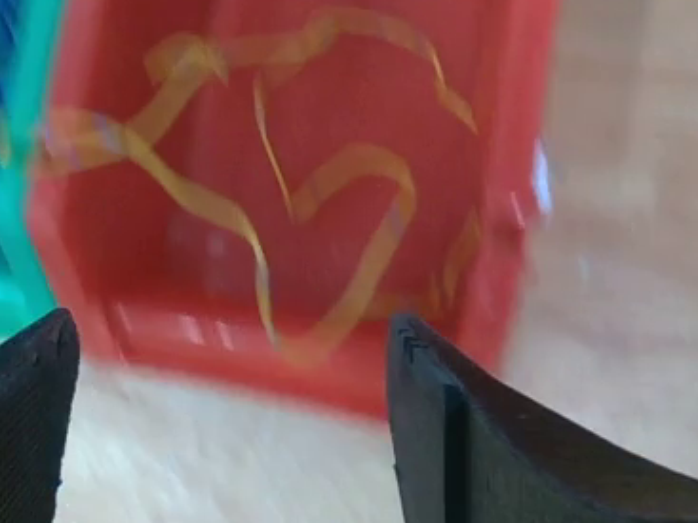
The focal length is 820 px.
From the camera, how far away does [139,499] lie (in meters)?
0.275

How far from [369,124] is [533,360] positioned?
0.089m

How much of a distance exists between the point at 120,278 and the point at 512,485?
0.598 ft

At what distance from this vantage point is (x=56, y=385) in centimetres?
12.7

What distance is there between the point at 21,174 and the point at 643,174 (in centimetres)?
17.8

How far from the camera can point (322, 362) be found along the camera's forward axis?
0.221m

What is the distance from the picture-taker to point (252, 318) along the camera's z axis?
23.4 centimetres

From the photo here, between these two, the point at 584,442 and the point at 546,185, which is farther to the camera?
the point at 546,185

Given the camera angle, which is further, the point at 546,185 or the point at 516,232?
the point at 546,185

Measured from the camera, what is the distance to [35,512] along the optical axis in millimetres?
115

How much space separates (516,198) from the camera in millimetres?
182

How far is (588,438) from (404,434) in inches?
1.58

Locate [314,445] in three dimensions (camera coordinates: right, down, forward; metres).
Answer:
(-0.012, 0.059, 0.265)

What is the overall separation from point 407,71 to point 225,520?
15.8 cm

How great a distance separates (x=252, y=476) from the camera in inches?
10.56

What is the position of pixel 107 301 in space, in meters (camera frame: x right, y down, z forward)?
(-0.069, 0.011, 0.229)

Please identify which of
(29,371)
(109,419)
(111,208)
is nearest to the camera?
(29,371)

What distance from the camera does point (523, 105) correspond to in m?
0.182

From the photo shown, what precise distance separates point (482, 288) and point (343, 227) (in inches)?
3.49

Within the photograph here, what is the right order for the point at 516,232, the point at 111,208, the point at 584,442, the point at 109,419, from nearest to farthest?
the point at 584,442
the point at 516,232
the point at 111,208
the point at 109,419

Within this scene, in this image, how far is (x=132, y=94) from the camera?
0.226 m

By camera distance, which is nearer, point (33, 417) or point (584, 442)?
point (584, 442)

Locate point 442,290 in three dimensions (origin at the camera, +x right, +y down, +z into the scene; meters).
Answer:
(0.028, 0.009, 0.257)
